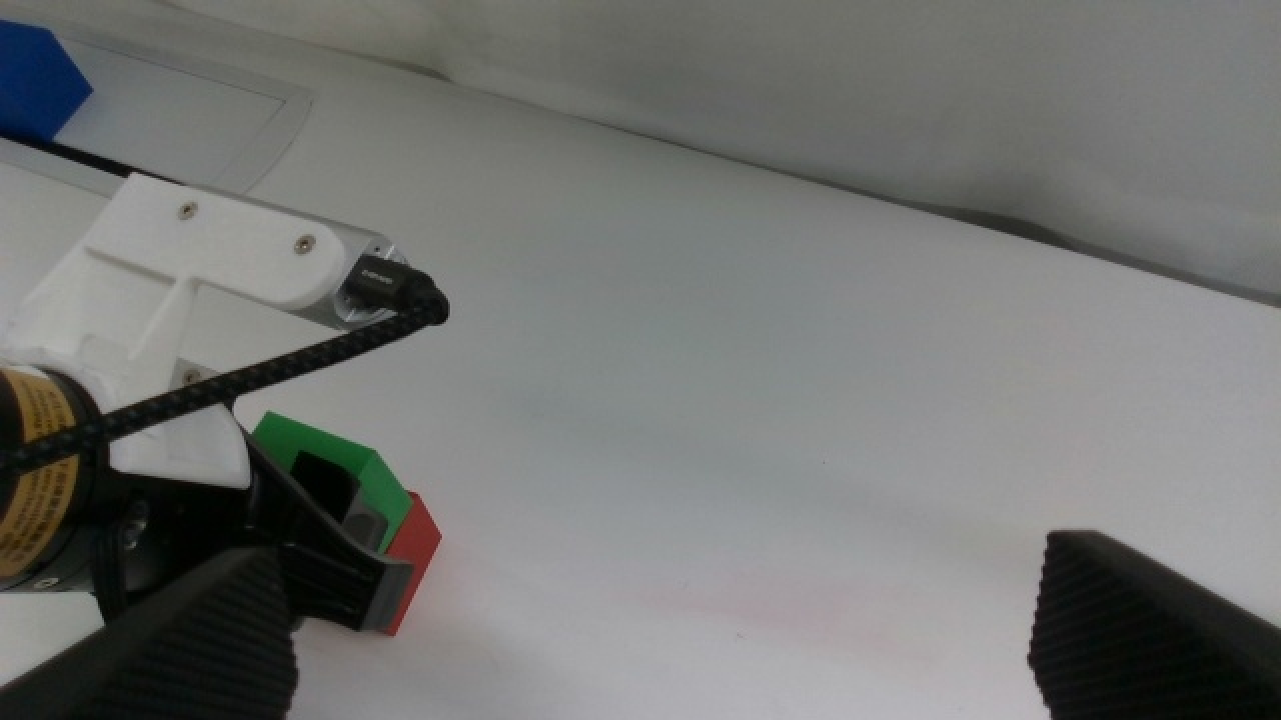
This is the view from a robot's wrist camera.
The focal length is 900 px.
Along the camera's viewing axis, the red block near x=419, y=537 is 405mm out.
